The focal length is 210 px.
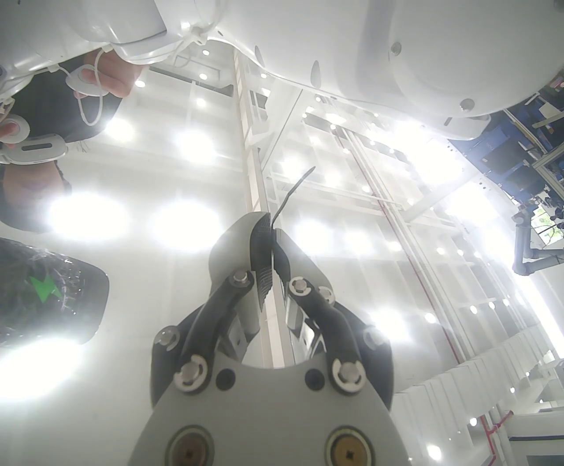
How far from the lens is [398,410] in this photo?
2.19 metres

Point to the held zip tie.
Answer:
[292,190]

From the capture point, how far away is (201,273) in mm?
2961
